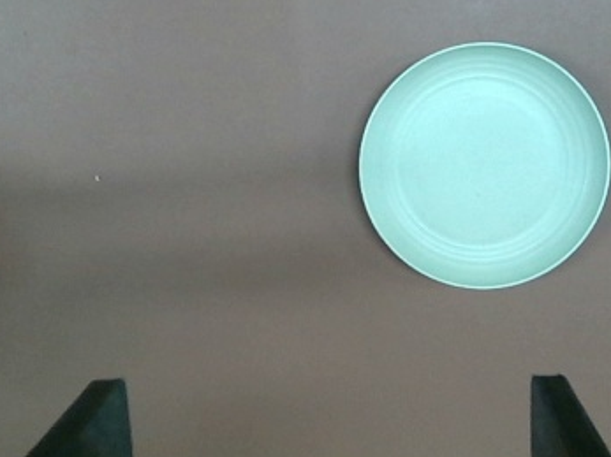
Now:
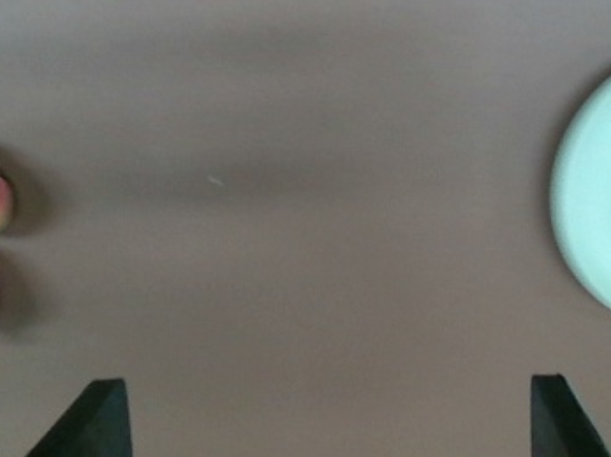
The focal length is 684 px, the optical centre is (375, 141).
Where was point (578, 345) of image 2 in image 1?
[396, 306]
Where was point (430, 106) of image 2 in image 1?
[262, 111]
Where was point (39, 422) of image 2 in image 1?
out of view
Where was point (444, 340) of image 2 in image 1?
[287, 307]
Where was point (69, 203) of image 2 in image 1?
out of view
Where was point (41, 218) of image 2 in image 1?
out of view
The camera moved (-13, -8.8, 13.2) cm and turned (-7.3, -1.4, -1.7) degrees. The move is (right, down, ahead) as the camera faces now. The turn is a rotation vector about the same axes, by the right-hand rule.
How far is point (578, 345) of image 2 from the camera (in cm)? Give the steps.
Same point in image 1: (396, 306)
Lens distortion: small
With the camera's turn undone = (396, 306) rotated by (7.3, 1.4, 1.7) degrees = (409, 217)
Disparity in x = 409 - 578 = -169 px
Pixels from centre = 409 - 375 = 34 px
Depth = (focal length · move right - pixels from centre · move ahead) / disparity = (684 · (-13) - 34 · 13.2) / (-169) = (-8892 - 448.8) / (-169) = -9340.8 / (-169) = 55.3 cm
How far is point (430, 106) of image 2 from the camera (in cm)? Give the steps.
Same point in image 1: (262, 111)
Lens distortion: small
With the camera's turn undone = (262, 111) rotated by (7.3, 1.4, 1.7) degrees = (280, 20)
Disparity in x = 280 - 430 = -150 px
Pixels from centre = 280 - 375 = -95 px
Depth = (focal length · move right - pixels from centre · move ahead) / disparity = (684 · (-13) - (-95) · 13.2) / (-150) = (-8892 - (-1254)) / (-150) = -7638 / (-150) = 50.9 cm
